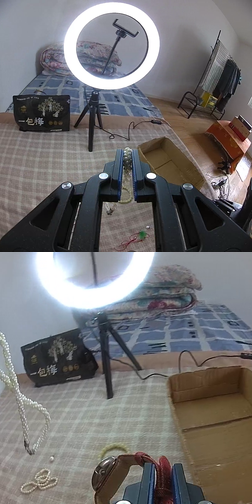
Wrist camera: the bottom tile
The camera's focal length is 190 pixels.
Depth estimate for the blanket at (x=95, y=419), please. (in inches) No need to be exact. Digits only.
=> 15
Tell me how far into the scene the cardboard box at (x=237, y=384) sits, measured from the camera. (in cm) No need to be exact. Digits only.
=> 35
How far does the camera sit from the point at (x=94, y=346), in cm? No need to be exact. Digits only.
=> 87
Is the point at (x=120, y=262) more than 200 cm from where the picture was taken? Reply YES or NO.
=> NO
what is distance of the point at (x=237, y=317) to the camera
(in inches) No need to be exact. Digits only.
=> 38
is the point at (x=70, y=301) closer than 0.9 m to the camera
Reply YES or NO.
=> YES
